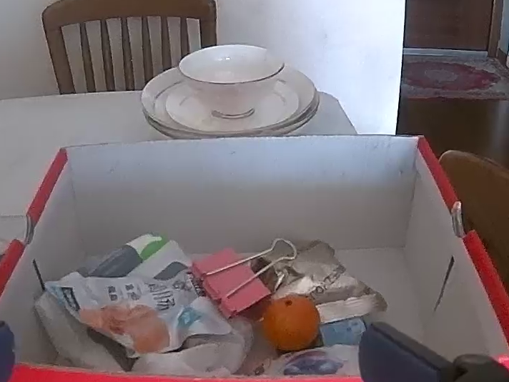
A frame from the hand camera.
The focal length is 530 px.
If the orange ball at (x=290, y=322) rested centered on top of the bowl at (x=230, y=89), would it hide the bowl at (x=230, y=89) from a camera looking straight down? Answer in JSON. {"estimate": "no"}
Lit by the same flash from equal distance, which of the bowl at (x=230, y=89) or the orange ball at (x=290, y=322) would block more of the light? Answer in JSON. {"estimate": "the bowl"}
